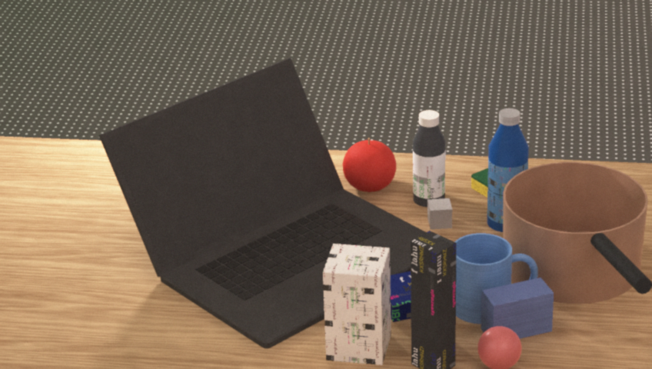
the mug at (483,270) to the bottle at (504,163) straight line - 24 centimeters
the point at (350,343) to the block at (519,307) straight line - 23 centimeters
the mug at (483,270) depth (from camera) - 218 centimeters
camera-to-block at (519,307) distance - 216 centimeters
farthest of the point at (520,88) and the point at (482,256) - The point at (520,88)
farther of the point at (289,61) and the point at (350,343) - The point at (289,61)
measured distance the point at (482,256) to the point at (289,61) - 47 centimeters
